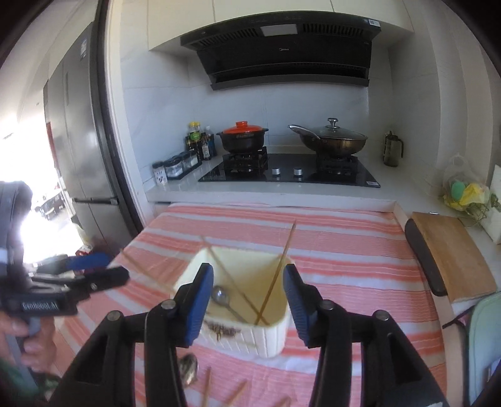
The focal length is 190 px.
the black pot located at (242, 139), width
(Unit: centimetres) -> ~20.2cm
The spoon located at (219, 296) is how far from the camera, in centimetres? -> ~34.7cm
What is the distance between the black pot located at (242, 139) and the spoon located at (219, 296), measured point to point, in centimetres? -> ~67.9cm
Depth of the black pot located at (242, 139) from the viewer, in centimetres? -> ~80.8cm
